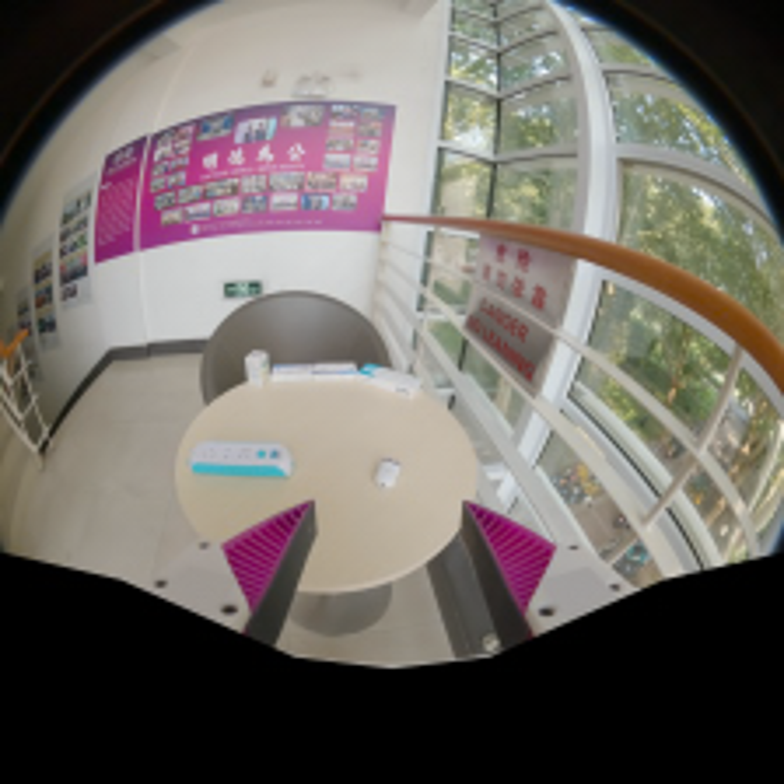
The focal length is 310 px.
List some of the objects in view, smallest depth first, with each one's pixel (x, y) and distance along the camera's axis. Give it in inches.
- small white box: [386, 474], 19.5 in
- small white box: [257, 362], 26.9 in
- small white box: [281, 372], 29.2 in
- small white box: [323, 372], 30.2 in
- gray chair: [295, 327], 51.4 in
- green exit sign: [250, 288], 88.9 in

